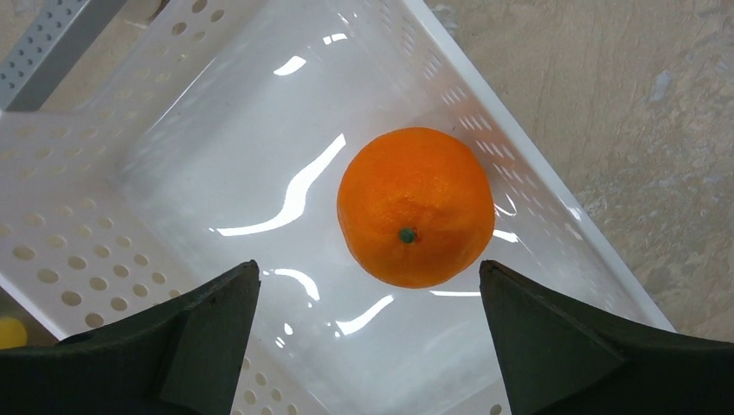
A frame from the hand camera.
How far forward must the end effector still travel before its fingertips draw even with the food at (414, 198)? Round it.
Approx. 2 cm

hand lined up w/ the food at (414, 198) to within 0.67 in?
No

